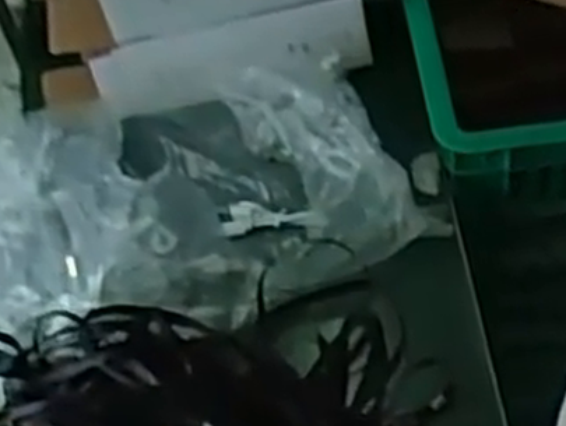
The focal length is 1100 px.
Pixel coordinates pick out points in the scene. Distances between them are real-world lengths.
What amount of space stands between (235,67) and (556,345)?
35.6 centimetres

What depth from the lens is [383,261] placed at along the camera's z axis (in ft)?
2.33

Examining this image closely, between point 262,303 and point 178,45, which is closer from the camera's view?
point 262,303

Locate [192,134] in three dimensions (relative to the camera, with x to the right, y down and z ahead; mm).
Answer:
(-63, -55, 795)

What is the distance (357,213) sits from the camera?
2.344 feet

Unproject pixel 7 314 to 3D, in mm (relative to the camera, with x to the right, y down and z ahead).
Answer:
(-169, 63, 698)

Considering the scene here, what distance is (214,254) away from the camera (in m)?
0.73

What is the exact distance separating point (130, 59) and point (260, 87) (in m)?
0.10

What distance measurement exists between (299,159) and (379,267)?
10.7 centimetres

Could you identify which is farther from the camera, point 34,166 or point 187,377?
point 34,166

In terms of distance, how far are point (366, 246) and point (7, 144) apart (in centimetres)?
24.6

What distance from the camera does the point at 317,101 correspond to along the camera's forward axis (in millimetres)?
780

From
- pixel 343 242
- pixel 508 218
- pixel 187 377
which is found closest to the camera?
pixel 187 377

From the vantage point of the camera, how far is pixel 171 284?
71.8 centimetres

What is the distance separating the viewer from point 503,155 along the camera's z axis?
724mm

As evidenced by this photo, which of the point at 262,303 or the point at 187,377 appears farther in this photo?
the point at 262,303

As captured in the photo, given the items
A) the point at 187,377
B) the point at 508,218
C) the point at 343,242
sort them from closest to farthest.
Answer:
1. the point at 187,377
2. the point at 343,242
3. the point at 508,218

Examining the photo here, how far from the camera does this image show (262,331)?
0.70 meters

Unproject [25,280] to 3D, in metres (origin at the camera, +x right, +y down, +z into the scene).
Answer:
(-0.157, 0.042, 0.695)

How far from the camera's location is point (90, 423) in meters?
0.61

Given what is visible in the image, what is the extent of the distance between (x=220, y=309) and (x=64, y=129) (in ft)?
0.55

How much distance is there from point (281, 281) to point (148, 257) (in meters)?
0.09

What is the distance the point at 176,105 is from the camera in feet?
2.69
